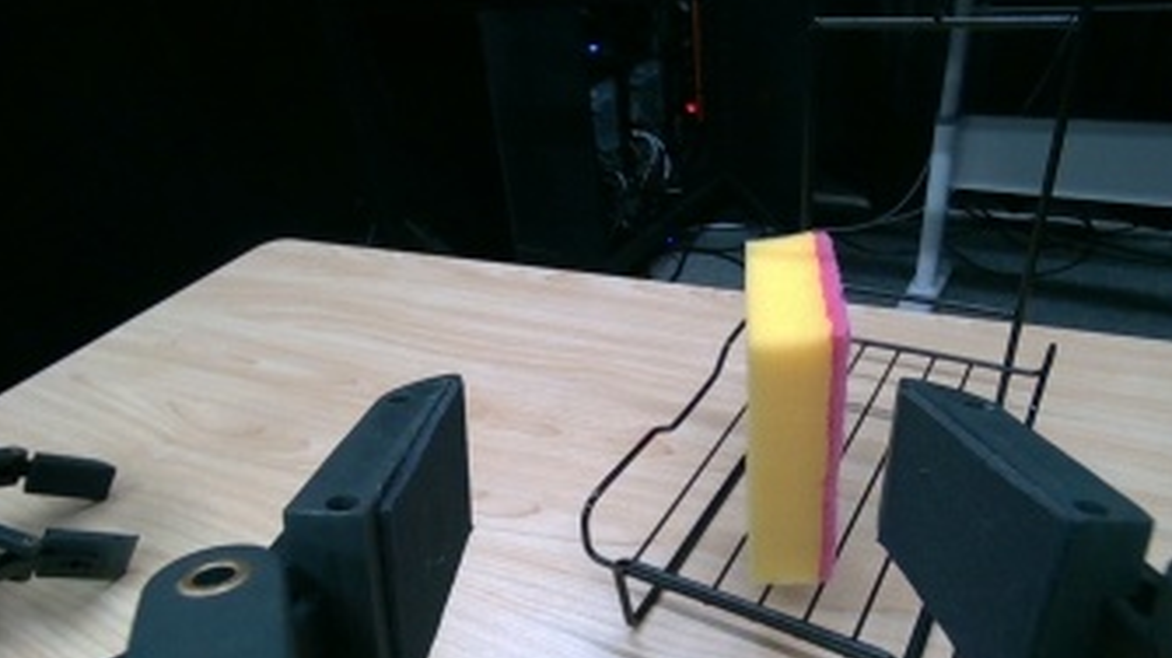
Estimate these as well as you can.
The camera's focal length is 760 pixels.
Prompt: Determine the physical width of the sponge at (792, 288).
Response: Something like 1.1 in.

